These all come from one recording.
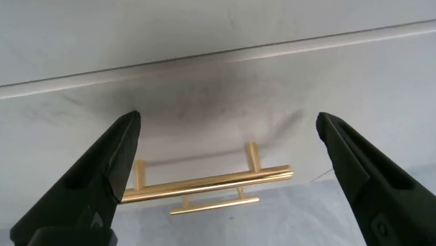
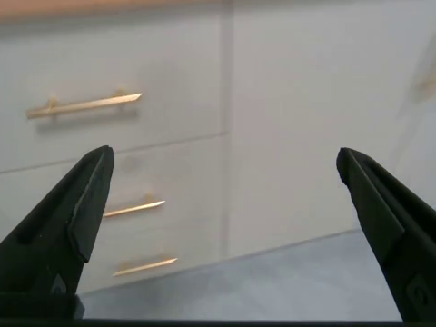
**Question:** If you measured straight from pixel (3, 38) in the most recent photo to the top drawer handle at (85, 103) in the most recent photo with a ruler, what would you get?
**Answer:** 11.6 centimeters

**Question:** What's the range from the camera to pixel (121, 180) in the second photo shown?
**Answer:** 52.9 centimeters

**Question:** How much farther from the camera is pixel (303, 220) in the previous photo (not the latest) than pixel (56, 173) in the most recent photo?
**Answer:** 12.1 centimeters

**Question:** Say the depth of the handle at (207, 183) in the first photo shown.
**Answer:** 21.8 centimeters

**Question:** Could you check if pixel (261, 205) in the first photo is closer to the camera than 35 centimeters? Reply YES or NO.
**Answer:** NO

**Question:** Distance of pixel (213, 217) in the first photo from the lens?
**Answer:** 61.4 centimeters

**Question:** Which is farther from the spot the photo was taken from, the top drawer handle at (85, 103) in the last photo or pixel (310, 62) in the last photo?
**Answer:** pixel (310, 62) in the last photo

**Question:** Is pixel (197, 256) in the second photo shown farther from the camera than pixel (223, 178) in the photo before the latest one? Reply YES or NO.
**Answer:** YES

